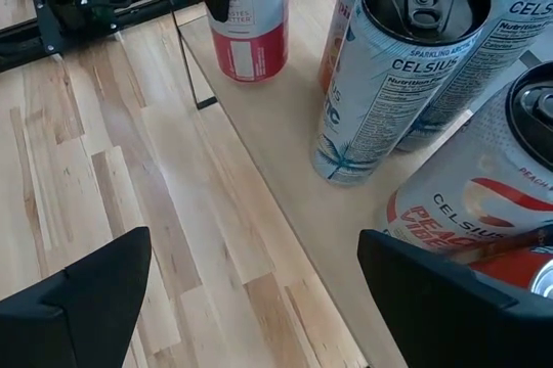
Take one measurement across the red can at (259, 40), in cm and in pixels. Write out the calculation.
Actual size ≈ 6.2 cm
Edges: (214, 40), (287, 40)
Size in pixels = 287 - 214 = 73 px
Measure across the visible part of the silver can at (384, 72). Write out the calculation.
Actual size ≈ 5.4 cm
Edges: (345, 41), (425, 104)
Size in pixels = √((425 - 345)² + (104 - 41)²) = 102 px
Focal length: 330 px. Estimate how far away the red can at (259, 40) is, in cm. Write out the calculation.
Distance = focal length · actual size / size in pixels = 330 · 6.2 / 73 = 28.0 cm
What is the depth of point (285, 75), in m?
0.328
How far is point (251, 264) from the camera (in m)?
0.405
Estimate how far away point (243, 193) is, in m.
0.442
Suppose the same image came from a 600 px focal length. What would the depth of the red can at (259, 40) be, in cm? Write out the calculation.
Distance = focal length · actual size / size in pixels = 600 · 6.2 / 73 = 51.0 cm
